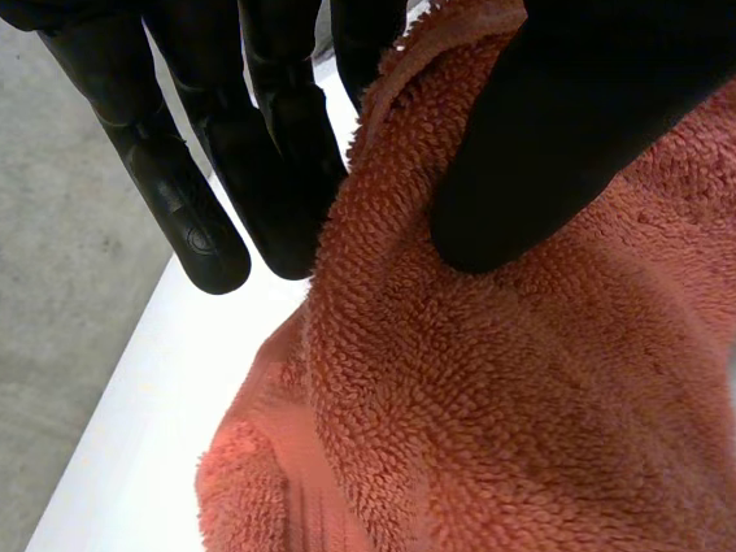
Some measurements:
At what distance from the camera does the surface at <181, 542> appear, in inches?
~11.9 in.
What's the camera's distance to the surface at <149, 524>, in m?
~0.338 m.
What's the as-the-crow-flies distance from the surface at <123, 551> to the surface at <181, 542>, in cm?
~7.7 cm.
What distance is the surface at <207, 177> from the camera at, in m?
~0.741 m.
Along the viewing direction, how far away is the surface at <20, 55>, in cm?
~58.5 cm.
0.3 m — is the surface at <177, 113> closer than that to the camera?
Nope.
